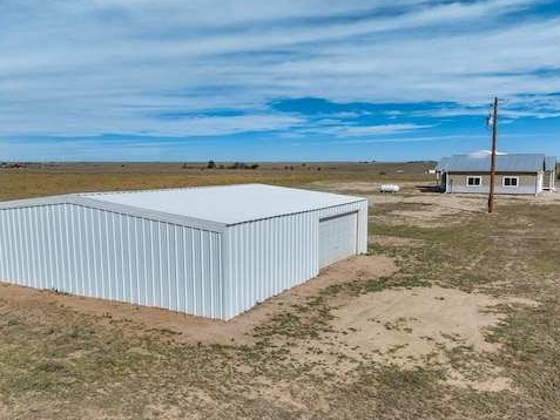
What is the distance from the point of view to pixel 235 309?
35.3 feet

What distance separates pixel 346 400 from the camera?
7.04 meters

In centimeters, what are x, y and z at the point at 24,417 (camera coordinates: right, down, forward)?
(-363, 294, 632)

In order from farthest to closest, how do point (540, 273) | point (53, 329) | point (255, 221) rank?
point (540, 273), point (255, 221), point (53, 329)

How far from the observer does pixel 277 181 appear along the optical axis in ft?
203

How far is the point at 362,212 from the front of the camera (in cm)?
1882

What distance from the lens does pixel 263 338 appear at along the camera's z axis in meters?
9.46

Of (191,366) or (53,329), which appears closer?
(191,366)

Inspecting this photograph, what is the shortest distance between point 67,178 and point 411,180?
177 feet

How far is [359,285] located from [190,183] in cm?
4998

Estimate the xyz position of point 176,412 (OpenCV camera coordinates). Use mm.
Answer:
(-1496, 2930, 6568)

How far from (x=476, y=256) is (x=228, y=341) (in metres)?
12.0

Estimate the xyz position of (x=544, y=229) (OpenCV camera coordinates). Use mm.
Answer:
(13354, 999, 24283)

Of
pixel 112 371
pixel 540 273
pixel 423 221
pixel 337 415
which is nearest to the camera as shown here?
pixel 337 415

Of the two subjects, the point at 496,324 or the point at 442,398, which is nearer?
the point at 442,398

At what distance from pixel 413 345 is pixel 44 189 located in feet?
166

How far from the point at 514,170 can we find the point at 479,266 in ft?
105

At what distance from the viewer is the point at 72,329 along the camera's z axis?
384 inches

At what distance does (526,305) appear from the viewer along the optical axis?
1188 centimetres

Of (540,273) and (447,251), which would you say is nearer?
(540,273)

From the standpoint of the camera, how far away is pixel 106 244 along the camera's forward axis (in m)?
11.8

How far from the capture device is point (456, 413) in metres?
6.74

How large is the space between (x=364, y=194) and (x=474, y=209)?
41.7 feet
